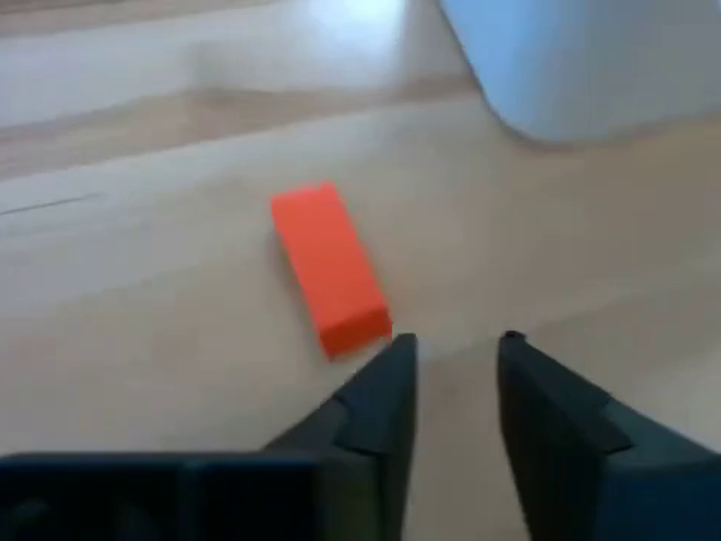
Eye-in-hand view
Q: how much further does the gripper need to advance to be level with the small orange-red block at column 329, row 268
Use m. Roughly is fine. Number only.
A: 0.03
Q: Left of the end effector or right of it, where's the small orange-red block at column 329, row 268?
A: left
